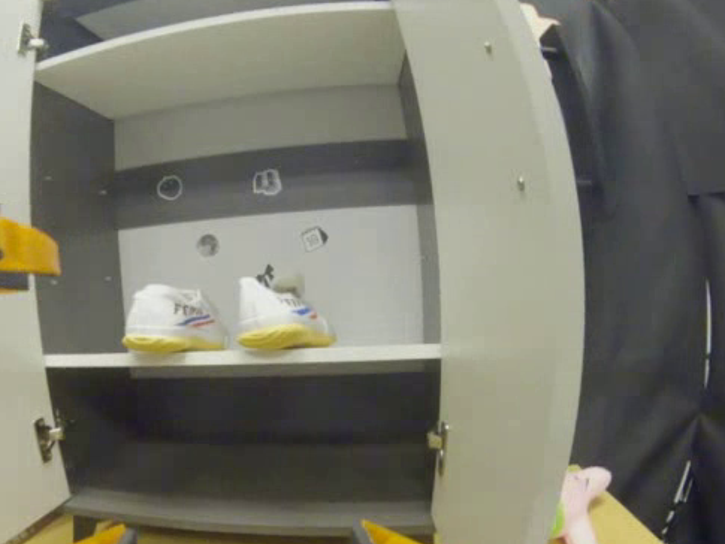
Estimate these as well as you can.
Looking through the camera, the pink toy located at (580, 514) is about 57.7 centimeters away.
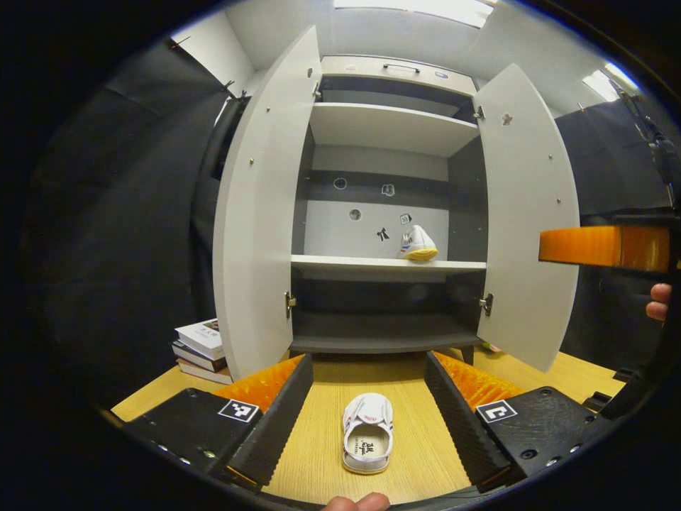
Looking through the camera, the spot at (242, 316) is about 24.8 centimeters away.
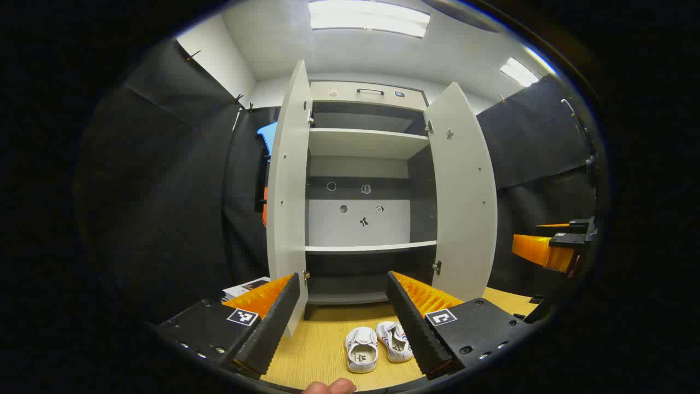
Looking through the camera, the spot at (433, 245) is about 56.4 centimeters away.
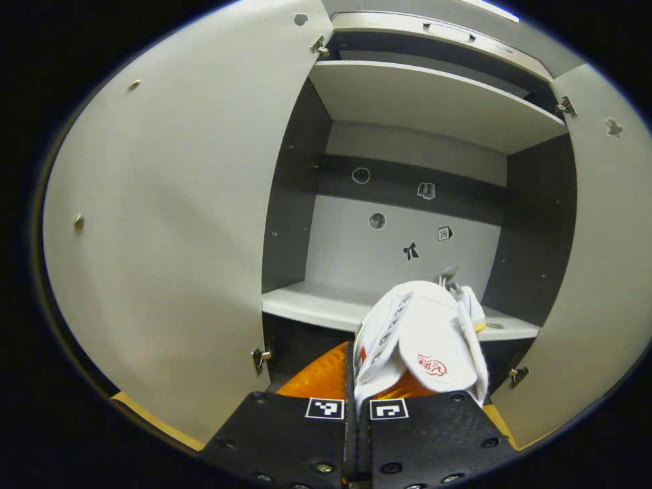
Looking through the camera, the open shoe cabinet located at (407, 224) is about 48.8 centimeters away.
